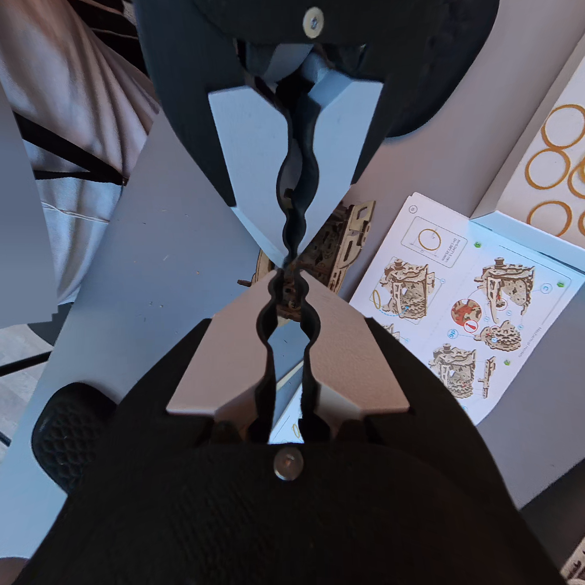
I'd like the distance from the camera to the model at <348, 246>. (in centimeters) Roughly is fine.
Depth: 15 cm.

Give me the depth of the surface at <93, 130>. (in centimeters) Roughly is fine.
Depth: 22 cm.

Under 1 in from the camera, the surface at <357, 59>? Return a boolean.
false

